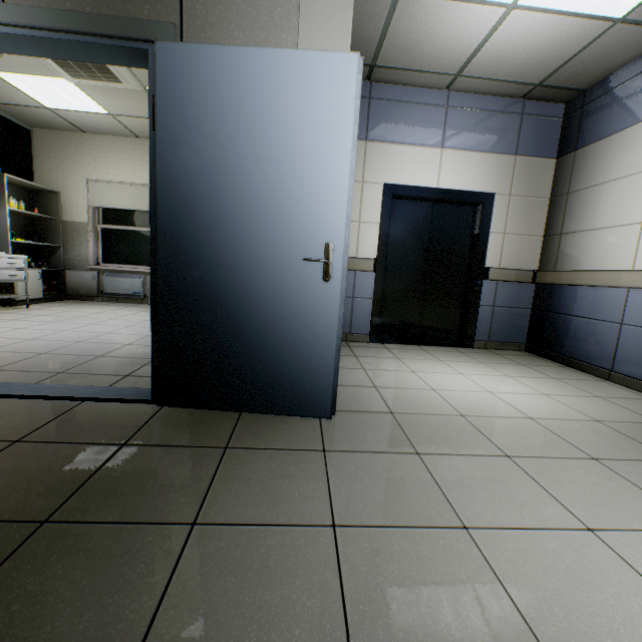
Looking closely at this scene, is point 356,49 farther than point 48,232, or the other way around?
point 48,232

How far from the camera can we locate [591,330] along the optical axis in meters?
3.60

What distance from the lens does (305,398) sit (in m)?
1.95

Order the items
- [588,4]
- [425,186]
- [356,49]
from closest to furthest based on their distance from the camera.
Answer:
[588,4]
[356,49]
[425,186]

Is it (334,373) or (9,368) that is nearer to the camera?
(334,373)

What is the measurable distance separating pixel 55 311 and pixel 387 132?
574cm

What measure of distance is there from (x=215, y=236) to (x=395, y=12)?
2.86m

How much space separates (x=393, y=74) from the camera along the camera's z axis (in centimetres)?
381

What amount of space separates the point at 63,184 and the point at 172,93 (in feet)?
21.5

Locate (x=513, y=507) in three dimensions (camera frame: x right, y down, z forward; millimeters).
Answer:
(802, 777, 1341)

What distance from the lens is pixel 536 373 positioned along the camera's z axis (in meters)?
3.46

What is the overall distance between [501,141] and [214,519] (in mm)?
5095

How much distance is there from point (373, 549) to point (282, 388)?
1.02m

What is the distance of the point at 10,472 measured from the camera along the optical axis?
52.6 inches

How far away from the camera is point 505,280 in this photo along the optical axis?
442 cm

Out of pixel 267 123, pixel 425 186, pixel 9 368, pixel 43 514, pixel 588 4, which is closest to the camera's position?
pixel 43 514

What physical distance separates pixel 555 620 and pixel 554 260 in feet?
14.4

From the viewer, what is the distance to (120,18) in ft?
5.66

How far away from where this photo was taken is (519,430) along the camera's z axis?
2.05m

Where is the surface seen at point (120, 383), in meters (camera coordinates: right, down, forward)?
(-1.48, 0.46, 2.38)

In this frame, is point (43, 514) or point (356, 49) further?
point (356, 49)

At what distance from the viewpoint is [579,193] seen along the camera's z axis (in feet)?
12.7

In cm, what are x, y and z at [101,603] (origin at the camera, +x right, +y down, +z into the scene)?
(-58, 75, 86)
